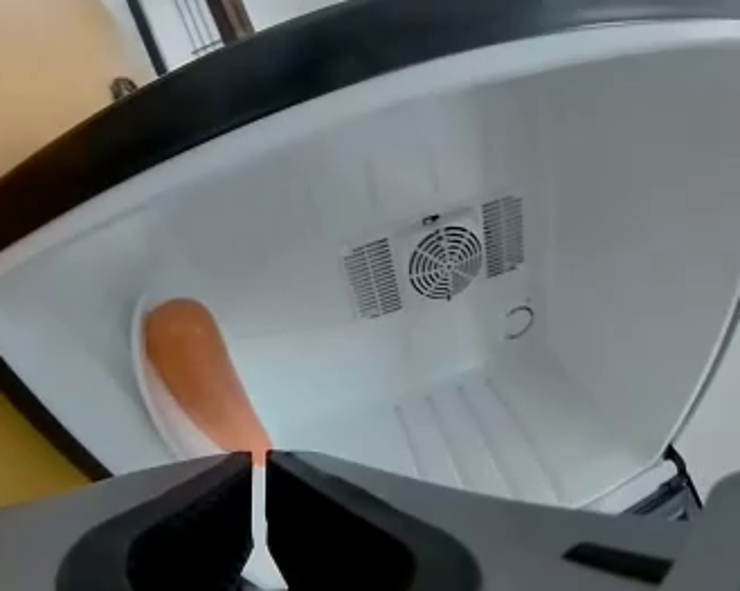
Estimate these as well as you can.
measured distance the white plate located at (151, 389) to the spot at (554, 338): 448mm.
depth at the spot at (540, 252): 398mm.
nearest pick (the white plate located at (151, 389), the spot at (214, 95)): The spot at (214, 95).
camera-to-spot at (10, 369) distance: 90mm.
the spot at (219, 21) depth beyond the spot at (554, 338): 155mm.
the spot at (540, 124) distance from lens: 319mm.
